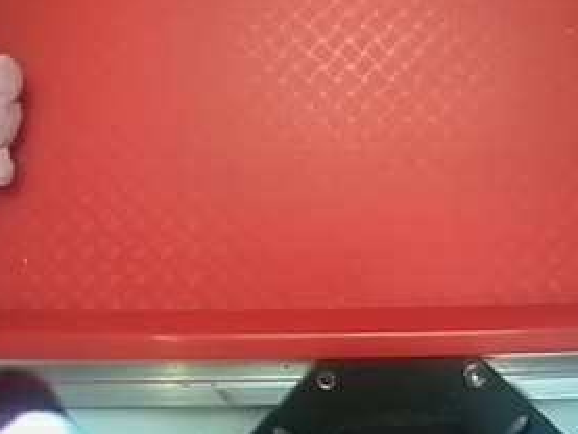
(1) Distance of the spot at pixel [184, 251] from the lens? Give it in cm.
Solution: 30.0 centimetres
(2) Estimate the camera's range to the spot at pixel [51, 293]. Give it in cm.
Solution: 30.3 centimetres
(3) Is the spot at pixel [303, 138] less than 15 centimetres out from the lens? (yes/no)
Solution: no
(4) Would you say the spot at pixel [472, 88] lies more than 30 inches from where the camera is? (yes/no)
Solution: no
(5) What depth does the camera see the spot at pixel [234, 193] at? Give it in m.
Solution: 0.299 metres
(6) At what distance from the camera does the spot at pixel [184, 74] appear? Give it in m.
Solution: 0.301 metres
